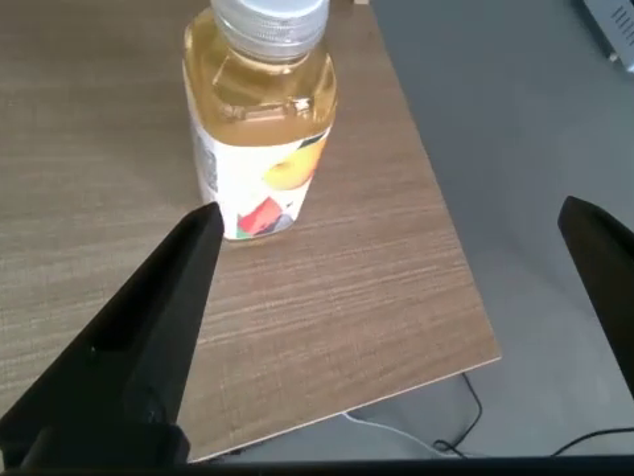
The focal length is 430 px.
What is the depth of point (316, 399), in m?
0.261
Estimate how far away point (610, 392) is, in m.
1.160
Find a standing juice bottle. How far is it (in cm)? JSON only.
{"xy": [258, 146], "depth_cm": 17.7}
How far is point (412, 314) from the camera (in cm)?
30.0
